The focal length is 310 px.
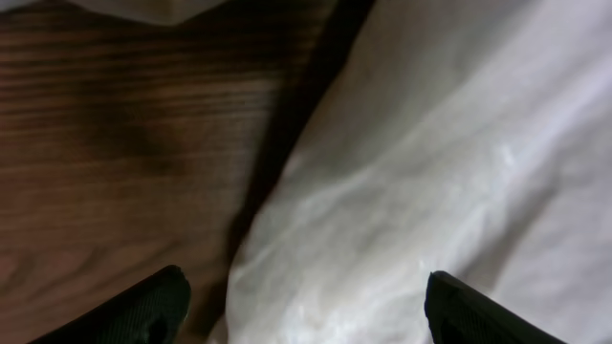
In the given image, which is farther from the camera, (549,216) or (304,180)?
(549,216)

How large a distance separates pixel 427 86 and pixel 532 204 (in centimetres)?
7.9

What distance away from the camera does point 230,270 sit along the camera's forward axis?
0.139 meters

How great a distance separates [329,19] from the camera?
8.8 cm

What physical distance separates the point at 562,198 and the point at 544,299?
7.3 cm

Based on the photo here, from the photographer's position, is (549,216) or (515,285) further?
(515,285)

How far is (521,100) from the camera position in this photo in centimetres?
10.5

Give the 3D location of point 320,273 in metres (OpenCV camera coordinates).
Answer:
(0.006, 0.045, 0.138)

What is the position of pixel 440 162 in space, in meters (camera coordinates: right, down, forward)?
(0.049, -0.004, 0.115)

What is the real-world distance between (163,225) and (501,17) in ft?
0.454

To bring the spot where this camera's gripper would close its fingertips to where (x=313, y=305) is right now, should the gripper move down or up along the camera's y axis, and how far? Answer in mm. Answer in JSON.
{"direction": "down", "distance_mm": 30}

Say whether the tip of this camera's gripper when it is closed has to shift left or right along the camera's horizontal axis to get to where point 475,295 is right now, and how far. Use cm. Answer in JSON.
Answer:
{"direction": "right", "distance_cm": 4.2}

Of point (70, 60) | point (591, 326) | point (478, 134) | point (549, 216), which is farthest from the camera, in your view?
point (591, 326)

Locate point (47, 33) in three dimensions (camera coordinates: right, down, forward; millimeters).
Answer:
(-72, -38, 85)

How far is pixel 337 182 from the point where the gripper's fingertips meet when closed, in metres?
0.036

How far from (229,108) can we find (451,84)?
72 millimetres

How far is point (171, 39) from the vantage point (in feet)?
0.289

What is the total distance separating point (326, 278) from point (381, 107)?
3.20 inches

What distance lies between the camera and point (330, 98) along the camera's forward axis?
10.0 cm

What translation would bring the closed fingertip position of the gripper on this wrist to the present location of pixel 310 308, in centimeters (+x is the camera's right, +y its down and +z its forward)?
(0.2, 3.2, 5.4)

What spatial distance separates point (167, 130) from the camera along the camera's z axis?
0.103 metres

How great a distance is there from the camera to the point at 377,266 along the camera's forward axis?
13.9 centimetres

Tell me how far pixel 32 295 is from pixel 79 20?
133 millimetres

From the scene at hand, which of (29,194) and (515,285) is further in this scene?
(515,285)

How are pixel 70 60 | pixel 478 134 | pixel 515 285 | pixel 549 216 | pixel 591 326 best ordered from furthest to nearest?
pixel 591 326
pixel 515 285
pixel 549 216
pixel 478 134
pixel 70 60

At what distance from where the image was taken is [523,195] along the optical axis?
129mm

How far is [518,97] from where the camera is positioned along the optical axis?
4.10 inches
